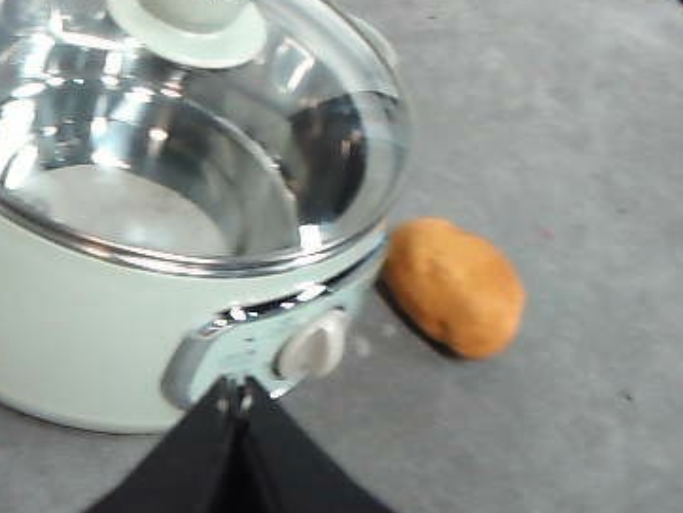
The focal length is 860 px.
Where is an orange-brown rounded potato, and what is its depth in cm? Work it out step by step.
Pixel: (445, 273)
Edge pixels: (429, 333), (477, 237)
Apparent span = sqrt((477 - 429)^2 + (333 - 237)^2) = 107 px
True span ≈ 6.5 cm
Depth = focal length * true span / apparent span = 860 * 6.5 / 107 = 52.2 cm
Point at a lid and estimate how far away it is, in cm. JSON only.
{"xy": [38, 33], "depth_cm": 43.7}
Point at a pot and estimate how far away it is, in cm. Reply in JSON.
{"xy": [135, 141], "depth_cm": 50.2}
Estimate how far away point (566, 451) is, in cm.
48.7
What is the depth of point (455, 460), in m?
0.461
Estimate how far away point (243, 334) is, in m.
0.334
